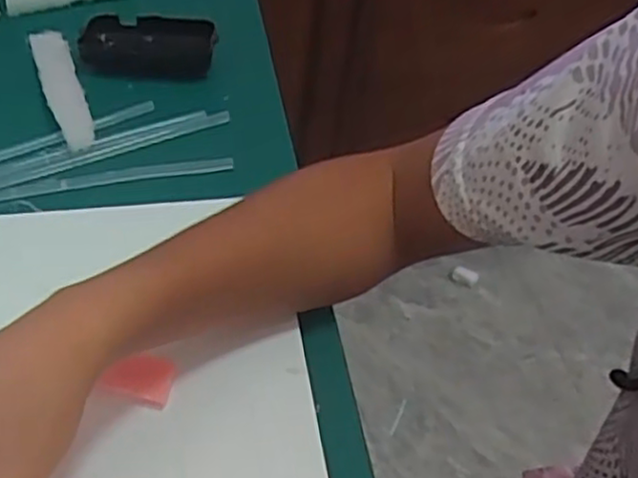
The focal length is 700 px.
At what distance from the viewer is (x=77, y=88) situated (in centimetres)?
54.6

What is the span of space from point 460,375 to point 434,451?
0.587 feet

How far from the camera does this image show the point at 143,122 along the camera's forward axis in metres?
0.54

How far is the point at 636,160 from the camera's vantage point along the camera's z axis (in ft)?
0.97

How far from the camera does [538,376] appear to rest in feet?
4.44

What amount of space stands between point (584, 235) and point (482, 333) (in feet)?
3.56

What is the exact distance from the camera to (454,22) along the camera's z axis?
109.6cm

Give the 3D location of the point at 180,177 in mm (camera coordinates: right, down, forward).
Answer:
(-102, -43, 507)

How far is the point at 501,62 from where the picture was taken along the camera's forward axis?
1.20 metres

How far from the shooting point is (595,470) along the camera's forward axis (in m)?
0.38

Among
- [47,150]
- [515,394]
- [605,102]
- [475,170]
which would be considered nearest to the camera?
[605,102]

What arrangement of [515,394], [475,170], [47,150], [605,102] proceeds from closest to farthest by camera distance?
1. [605,102]
2. [475,170]
3. [47,150]
4. [515,394]

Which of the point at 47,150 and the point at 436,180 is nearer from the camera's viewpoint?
the point at 436,180

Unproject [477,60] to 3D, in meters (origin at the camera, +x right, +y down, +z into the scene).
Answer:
(0.221, -0.257, 1.167)

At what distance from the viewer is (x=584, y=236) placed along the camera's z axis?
0.34 m

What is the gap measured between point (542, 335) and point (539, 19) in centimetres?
55.3

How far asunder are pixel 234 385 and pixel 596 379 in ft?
3.64

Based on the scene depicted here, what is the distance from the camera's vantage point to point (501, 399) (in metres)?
1.31

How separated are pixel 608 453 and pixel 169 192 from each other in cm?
31.9

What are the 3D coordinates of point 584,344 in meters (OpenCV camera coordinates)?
(0.468, 0.203, 1.387)

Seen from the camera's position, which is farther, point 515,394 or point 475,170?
point 515,394

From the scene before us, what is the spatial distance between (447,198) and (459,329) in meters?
1.05
